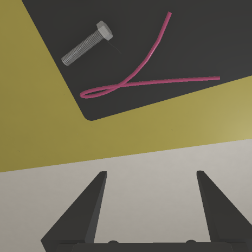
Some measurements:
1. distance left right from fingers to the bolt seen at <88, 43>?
Left 10 centimeters
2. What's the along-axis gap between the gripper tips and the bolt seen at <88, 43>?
25 centimeters
